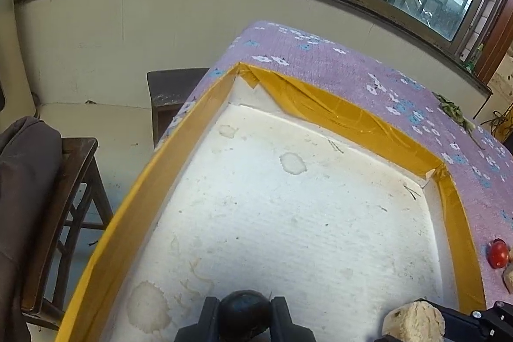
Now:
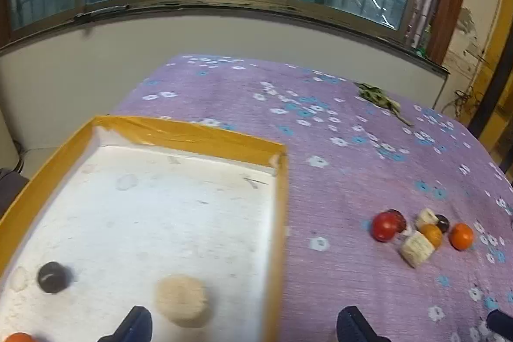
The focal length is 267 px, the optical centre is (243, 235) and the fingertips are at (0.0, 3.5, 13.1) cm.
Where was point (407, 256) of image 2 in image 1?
[509, 284]
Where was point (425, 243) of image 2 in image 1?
out of view
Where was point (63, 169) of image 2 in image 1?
[202, 125]
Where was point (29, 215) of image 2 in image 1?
[163, 189]
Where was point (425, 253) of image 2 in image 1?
out of view
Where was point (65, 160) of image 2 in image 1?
[206, 113]
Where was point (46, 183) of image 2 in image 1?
[187, 141]
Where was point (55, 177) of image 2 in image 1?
[195, 134]
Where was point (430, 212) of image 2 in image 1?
out of view
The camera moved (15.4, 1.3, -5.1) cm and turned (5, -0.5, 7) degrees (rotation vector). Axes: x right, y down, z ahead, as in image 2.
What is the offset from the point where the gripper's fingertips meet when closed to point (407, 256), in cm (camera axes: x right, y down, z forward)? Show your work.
Match in image 1: (509, 284)
Lens distortion: too large to triangulate
Depth ≈ 23.4 cm
Right of the camera ≈ 16.6 cm
Down from the camera ≈ 2.1 cm
Offset = (right, down, depth) − fingertips = (16.6, 2.1, 23.4) − (0.0, 3.5, 13.1) = (16.6, -1.4, 10.3) cm
Between the fingers? no
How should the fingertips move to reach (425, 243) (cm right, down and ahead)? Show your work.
Match in image 1: out of view, so can't triangulate
Depth ≈ 22.2 cm
Right of the camera ≈ 18.2 cm
Down from the camera ≈ 0.8 cm
Offset = (right, down, depth) − fingertips = (18.2, 0.8, 22.2) − (0.0, 3.5, 13.1) = (18.2, -2.7, 9.1) cm
Between the fingers? no
